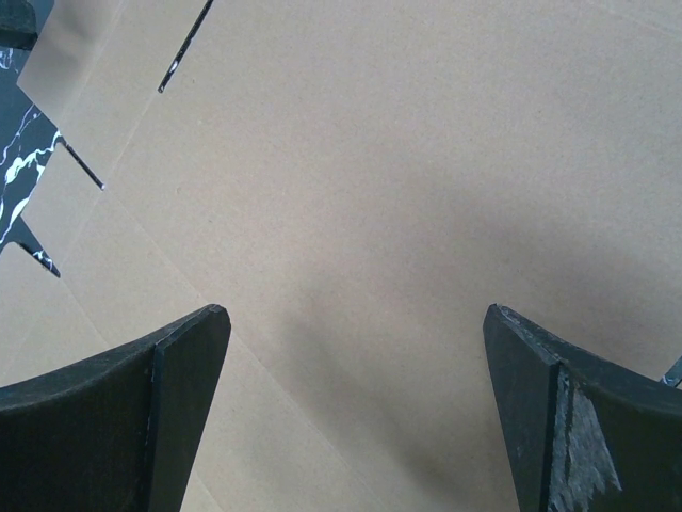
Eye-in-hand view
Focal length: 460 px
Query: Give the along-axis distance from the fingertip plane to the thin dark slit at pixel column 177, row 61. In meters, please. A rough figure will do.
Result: 0.15
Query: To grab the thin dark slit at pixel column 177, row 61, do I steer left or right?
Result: left
